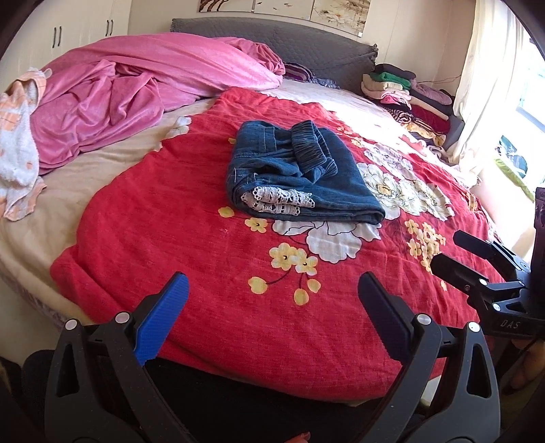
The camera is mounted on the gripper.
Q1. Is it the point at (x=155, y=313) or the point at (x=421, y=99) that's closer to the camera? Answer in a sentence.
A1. When the point at (x=155, y=313) and the point at (x=421, y=99) are compared by distance to the camera, the closer is the point at (x=155, y=313).

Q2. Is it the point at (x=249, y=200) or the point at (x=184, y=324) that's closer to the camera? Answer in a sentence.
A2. When the point at (x=249, y=200) and the point at (x=184, y=324) are compared by distance to the camera, the closer is the point at (x=184, y=324).

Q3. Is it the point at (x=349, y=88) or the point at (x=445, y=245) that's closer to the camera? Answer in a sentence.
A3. When the point at (x=349, y=88) and the point at (x=445, y=245) are compared by distance to the camera, the closer is the point at (x=445, y=245).

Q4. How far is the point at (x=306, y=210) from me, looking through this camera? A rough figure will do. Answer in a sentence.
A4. The distance between the lens and the point at (x=306, y=210) is 229mm.

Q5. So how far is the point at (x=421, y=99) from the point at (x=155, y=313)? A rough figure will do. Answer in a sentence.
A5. The point at (x=421, y=99) and the point at (x=155, y=313) are 2227mm apart.

